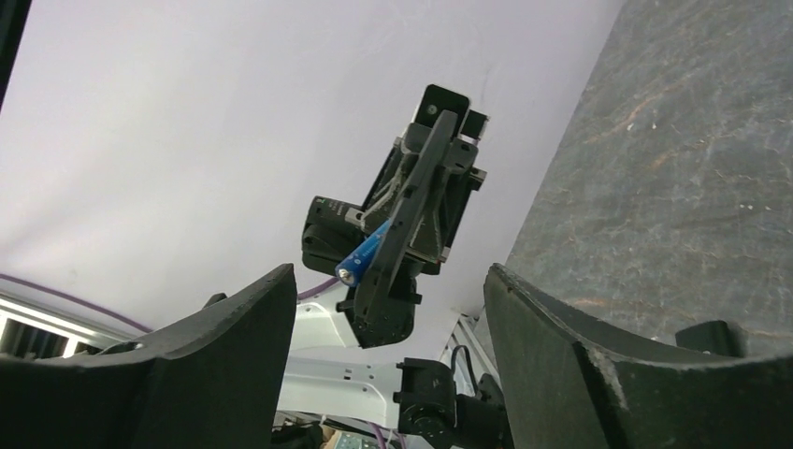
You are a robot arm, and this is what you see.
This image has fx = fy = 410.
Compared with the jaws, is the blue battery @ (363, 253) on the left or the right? Left.
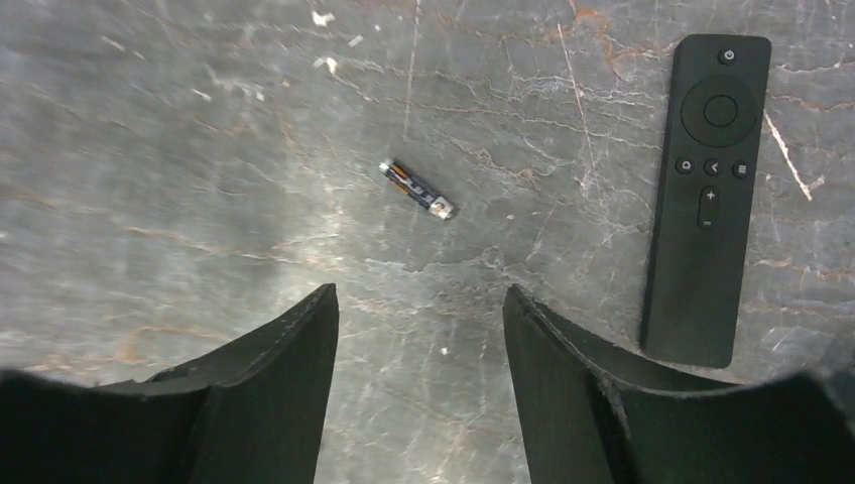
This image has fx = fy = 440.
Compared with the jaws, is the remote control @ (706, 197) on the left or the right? Right.
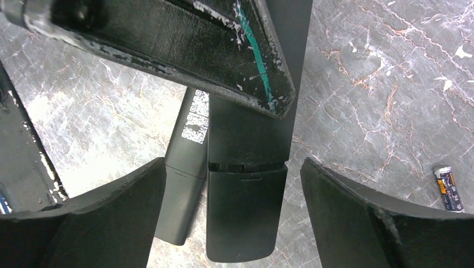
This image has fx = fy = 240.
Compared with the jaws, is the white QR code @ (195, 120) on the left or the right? Left.
